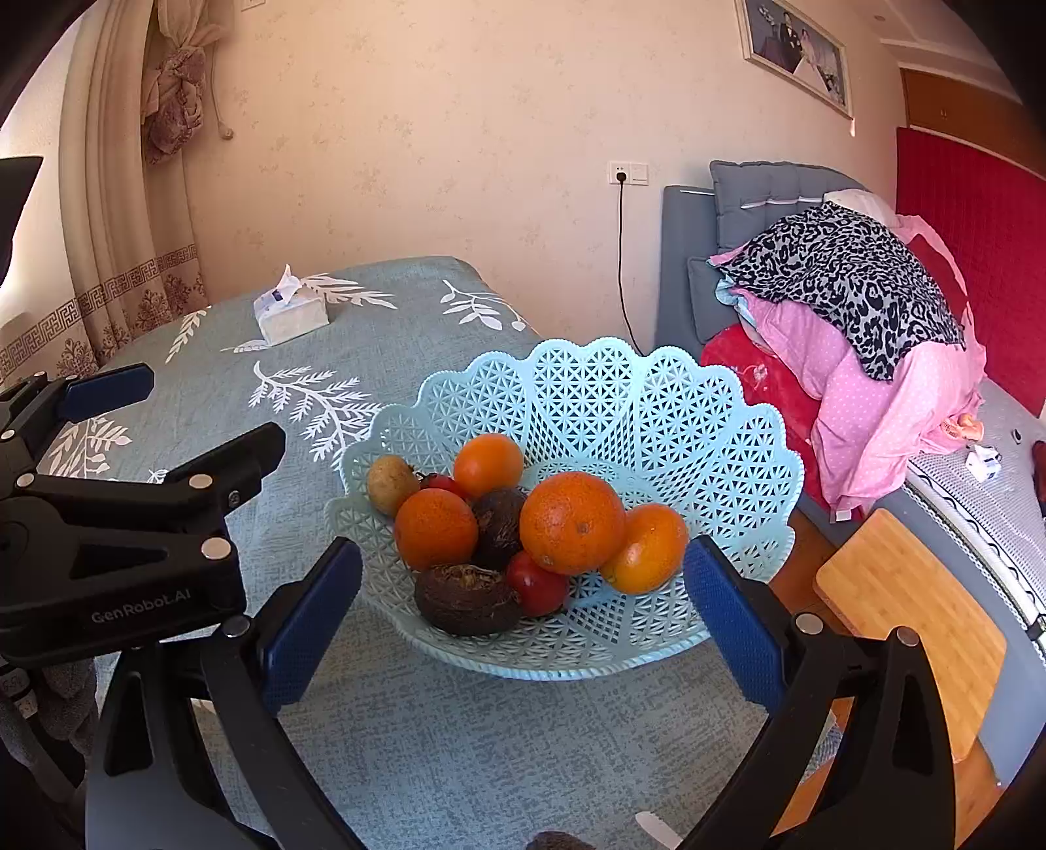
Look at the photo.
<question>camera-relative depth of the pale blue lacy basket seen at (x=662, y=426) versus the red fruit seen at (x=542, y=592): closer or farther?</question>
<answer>Farther</answer>
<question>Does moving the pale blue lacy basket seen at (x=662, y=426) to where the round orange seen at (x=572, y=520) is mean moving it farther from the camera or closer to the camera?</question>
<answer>Closer</answer>
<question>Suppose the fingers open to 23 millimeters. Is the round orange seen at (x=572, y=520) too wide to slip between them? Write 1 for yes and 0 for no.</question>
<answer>1</answer>
